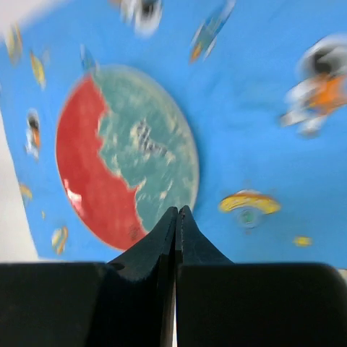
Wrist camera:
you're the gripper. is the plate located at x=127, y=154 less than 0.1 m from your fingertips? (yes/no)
no

